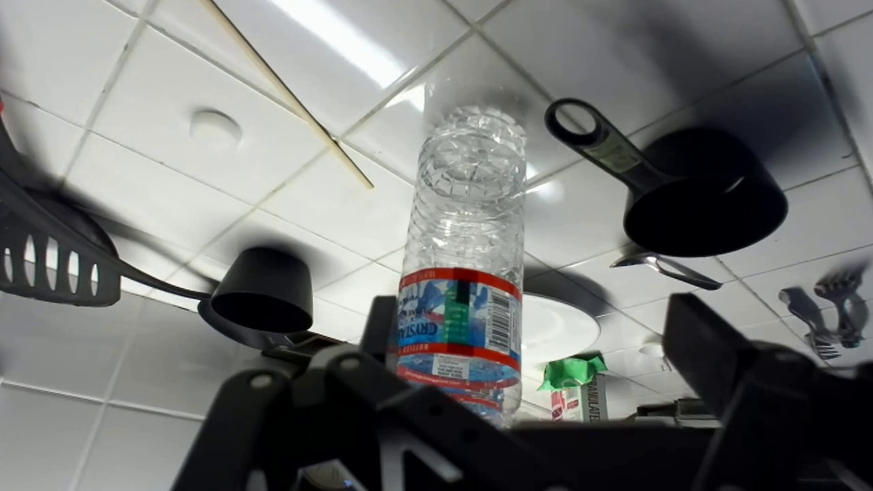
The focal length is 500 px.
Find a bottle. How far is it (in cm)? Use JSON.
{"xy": [459, 299], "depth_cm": 22.2}
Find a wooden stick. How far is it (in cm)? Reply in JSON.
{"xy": [292, 101], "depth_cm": 27.7}
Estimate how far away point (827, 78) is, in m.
0.242
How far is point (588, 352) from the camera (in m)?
0.598
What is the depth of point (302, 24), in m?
0.236
